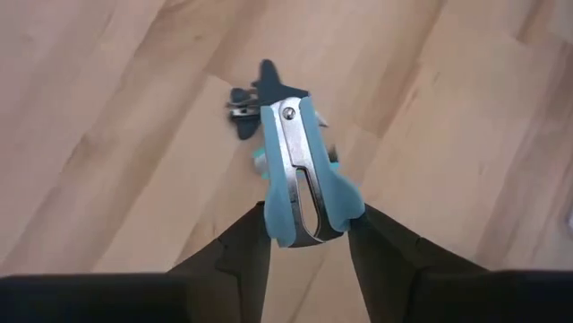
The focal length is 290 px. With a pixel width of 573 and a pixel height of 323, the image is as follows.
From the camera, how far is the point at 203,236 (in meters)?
0.20

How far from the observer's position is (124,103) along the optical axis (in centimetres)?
20.3

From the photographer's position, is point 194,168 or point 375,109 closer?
point 194,168

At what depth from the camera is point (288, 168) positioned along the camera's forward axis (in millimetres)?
105

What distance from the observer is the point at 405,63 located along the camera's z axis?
9.02 inches

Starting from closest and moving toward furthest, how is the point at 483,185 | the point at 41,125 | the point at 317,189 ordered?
1. the point at 317,189
2. the point at 41,125
3. the point at 483,185

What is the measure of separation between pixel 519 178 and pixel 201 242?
25.9 cm

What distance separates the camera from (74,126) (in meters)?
0.20

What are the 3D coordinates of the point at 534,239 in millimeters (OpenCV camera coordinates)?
(209, 62, 240)

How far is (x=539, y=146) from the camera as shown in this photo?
0.801 ft

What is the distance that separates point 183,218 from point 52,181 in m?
0.09

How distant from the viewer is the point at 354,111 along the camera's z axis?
0.722 ft

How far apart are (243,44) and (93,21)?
106 mm

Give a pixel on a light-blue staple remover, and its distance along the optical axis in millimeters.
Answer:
[300, 170], 109 millimeters

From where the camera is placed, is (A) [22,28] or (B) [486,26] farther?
(B) [486,26]

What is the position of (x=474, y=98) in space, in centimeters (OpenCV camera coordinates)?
(15.6, -5.4, 23.7)

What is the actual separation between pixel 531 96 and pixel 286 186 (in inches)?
10.39

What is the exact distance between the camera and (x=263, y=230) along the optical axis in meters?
0.08
